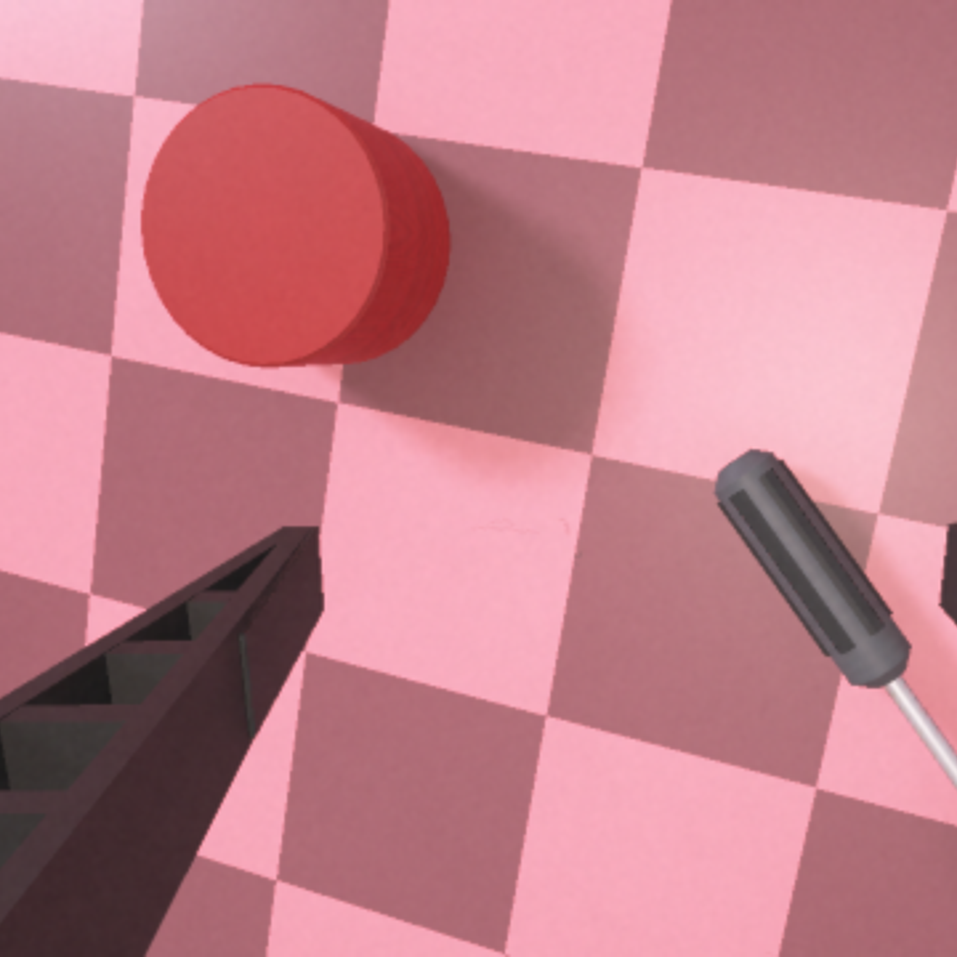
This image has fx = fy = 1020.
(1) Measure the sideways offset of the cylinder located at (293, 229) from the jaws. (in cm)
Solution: Left: 5.9 centimeters.
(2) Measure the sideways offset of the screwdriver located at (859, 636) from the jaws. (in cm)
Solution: Right: 4.6 centimeters.
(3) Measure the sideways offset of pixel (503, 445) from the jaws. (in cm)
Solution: Left: 2.2 centimeters.
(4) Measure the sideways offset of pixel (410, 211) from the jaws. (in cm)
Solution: Left: 3.8 centimeters.
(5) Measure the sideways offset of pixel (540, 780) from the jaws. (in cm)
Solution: Left: 1.4 centimeters.
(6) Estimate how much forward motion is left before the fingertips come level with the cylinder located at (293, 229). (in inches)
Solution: Around 2.5 inches.
